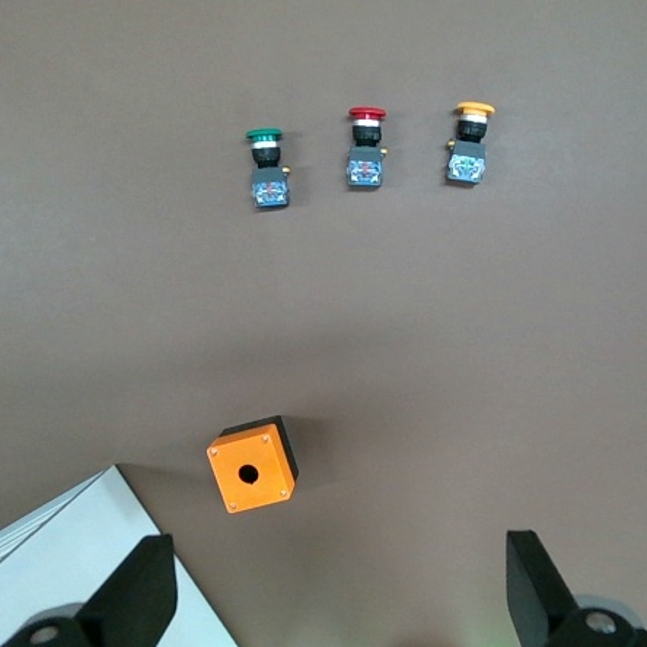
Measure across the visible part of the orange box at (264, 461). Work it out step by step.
Physical size ≈ 8.4 cm
Endpoints: (216, 477), (292, 453)
Apparent size = √((292 - 216)² + (477 - 453)²) = 80 px
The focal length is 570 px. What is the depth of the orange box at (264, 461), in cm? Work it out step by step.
Distance from the camera = focal length × physical size / apparent size = 570 × 8.4 / 80 = 59.9 cm
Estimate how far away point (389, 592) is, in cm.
69.5
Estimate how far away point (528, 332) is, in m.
0.630
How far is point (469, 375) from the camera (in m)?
0.641
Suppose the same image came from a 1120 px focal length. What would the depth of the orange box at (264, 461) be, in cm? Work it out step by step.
Distance from the camera = focal length × physical size / apparent size = 1120 × 8.4 / 80 = 117.6 cm
